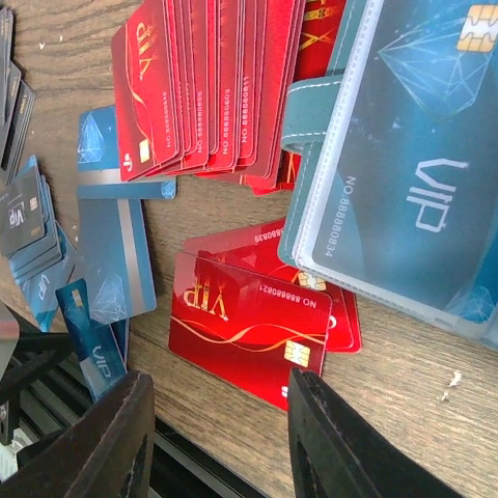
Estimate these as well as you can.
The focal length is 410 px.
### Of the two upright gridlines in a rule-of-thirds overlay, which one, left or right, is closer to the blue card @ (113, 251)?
left

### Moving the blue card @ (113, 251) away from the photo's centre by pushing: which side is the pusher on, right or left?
right

